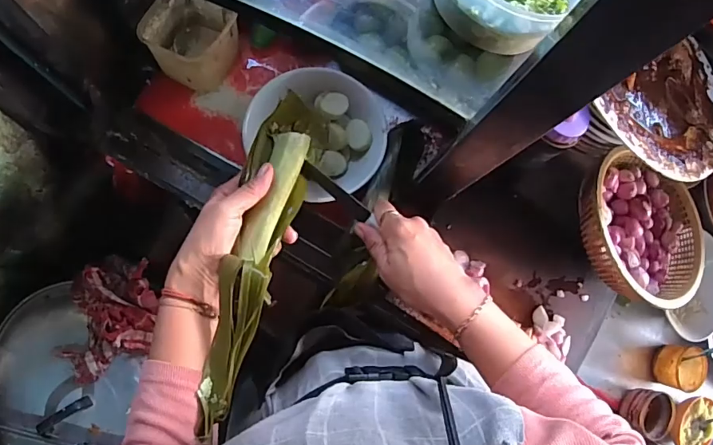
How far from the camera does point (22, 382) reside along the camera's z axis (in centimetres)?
53.6

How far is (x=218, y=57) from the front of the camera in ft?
1.726

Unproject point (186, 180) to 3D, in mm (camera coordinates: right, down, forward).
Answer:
(-199, -54, 556)

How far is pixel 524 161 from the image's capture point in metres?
0.498

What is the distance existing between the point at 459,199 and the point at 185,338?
1.124ft

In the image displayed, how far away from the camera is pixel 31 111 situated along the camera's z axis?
0.471m

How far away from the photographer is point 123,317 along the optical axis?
1.758 ft

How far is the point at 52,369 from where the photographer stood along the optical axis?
539 millimetres

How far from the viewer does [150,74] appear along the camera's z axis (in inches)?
22.83

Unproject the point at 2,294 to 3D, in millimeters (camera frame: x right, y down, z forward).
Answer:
(-551, 94, 615)

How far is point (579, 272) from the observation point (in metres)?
0.563

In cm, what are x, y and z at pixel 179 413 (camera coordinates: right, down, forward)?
(-14.2, 15.3, 35.6)

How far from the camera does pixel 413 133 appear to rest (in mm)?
596
